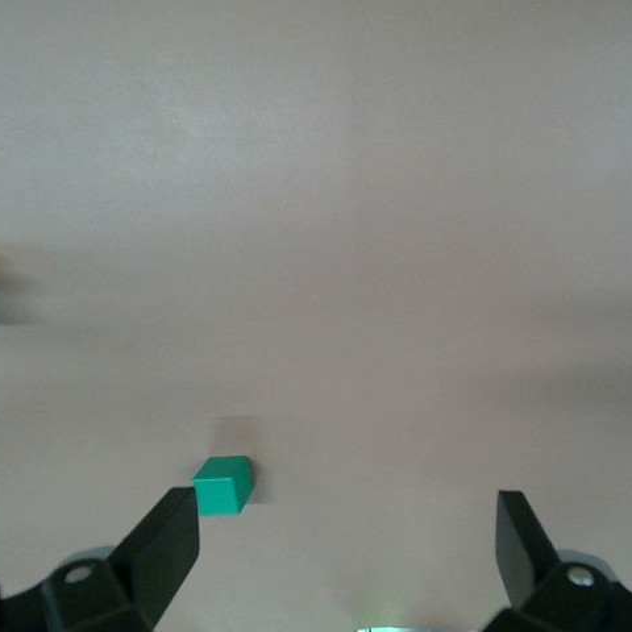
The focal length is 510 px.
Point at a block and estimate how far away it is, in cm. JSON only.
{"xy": [223, 483], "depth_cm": 57.3}
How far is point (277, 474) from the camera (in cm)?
62.1
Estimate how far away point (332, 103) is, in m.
0.510
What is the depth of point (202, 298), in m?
0.571
